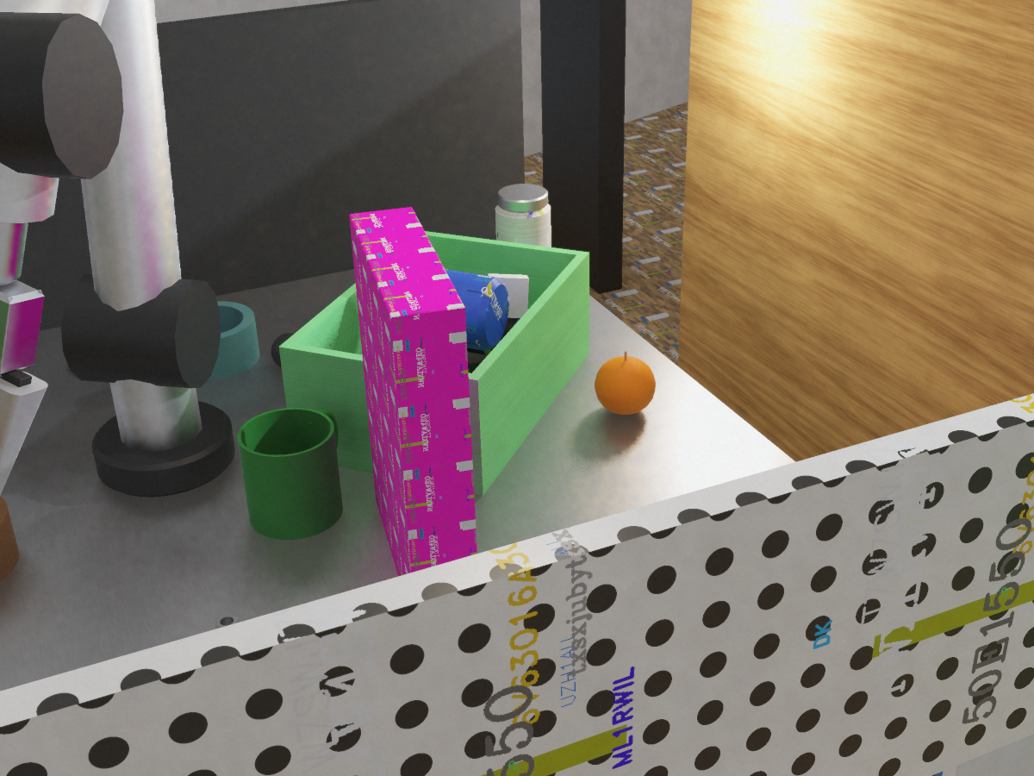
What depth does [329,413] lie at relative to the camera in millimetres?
1189

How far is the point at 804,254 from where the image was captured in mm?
1606

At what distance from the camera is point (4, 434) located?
34.04 inches

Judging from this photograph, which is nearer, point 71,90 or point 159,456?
point 71,90

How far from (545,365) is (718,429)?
18.2cm

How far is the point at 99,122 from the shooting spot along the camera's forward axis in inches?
32.24

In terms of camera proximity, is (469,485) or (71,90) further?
(469,485)

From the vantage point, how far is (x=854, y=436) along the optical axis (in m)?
1.594

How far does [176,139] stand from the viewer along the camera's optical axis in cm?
148.7

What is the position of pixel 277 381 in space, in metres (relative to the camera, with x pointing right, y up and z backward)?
(-0.257, 0.007, -1.392)

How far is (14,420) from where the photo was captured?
860 millimetres

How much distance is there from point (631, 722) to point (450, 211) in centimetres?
114.2

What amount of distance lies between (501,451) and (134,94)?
17.70 inches

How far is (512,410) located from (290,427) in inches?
8.16

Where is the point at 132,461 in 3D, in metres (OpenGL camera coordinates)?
(-0.353, -0.068, -1.189)

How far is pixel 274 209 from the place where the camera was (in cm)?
157.3

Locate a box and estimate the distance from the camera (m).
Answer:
(414, 391), 0.912 m
